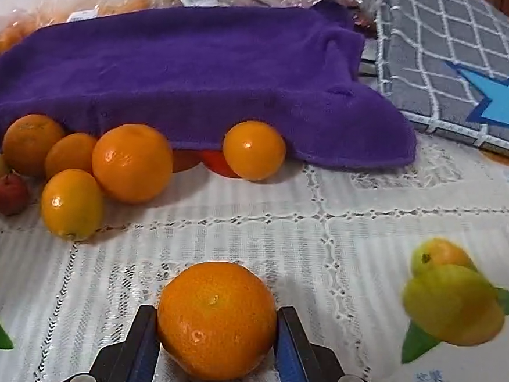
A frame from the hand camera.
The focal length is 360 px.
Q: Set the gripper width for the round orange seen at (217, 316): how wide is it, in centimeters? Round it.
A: 4 centimeters
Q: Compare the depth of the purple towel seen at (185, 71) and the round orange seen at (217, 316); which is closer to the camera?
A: The round orange
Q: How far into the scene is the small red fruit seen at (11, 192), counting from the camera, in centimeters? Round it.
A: 18 centimeters
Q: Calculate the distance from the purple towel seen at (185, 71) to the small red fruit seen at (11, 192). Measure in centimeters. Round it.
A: 18 centimeters
